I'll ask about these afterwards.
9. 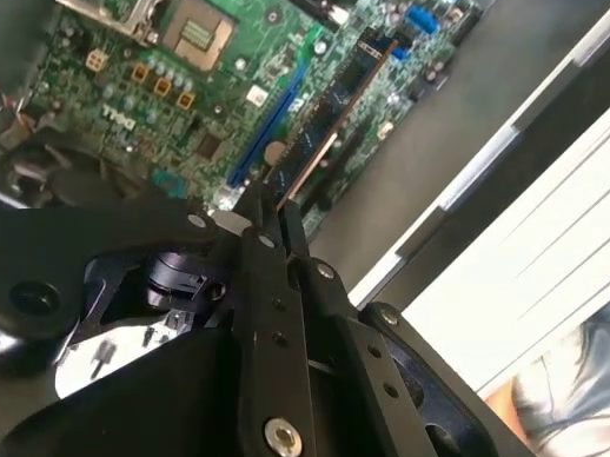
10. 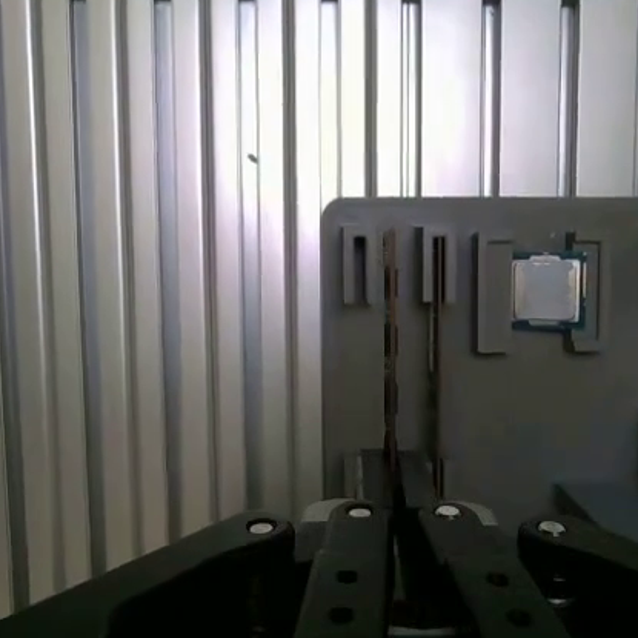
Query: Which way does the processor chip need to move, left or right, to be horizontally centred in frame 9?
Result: right
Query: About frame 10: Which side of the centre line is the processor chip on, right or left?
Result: right
